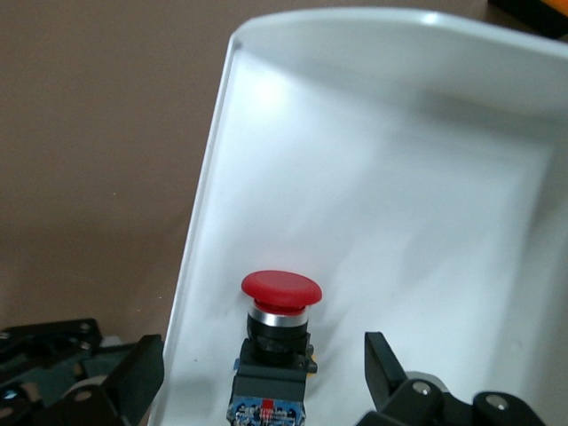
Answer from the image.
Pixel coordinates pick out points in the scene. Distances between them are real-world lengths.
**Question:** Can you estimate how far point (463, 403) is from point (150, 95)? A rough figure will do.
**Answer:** Roughly 326 millimetres.

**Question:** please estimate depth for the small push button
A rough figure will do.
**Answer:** Roughly 152 millimetres.

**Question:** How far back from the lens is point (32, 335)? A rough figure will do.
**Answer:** Roughly 257 millimetres.

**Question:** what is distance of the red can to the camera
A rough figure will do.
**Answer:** I don't see any red can in this image.

